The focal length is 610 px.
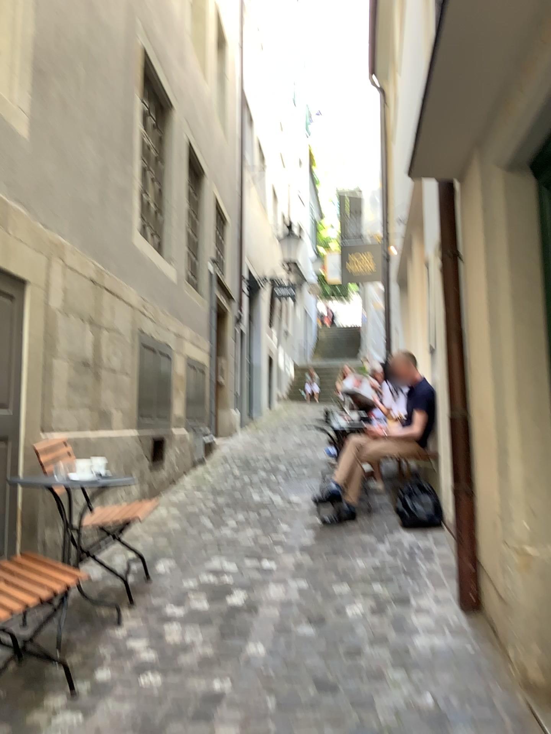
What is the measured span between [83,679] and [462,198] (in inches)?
113

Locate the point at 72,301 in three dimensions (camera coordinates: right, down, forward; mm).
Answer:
(-1327, -414, 3961)

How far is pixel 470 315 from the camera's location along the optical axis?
3.09 metres

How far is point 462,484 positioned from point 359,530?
1.71 metres

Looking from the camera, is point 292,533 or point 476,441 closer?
point 476,441

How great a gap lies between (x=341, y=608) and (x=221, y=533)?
1672 millimetres

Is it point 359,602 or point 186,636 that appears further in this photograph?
point 359,602

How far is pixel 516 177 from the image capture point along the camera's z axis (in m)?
2.53

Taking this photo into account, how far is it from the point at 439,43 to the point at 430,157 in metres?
0.88

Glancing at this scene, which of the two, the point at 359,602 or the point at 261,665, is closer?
the point at 261,665

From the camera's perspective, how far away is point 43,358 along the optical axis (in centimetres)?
351

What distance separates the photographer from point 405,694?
2398 mm

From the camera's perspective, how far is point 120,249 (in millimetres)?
4875

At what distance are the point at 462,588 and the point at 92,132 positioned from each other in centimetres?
375

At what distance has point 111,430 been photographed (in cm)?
467

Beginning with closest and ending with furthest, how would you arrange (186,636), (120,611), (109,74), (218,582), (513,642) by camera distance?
(513,642), (186,636), (120,611), (218,582), (109,74)

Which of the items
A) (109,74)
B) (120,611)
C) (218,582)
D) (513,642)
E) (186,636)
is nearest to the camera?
(513,642)

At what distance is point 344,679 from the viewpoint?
2.52 m

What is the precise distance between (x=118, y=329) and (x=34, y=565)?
2.44 meters

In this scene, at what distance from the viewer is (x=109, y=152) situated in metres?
4.62

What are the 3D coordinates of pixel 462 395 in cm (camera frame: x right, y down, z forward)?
(98, 16, 322)

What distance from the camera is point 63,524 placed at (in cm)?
298

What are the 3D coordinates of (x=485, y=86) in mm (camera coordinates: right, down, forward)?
(799, -1071, 2346)
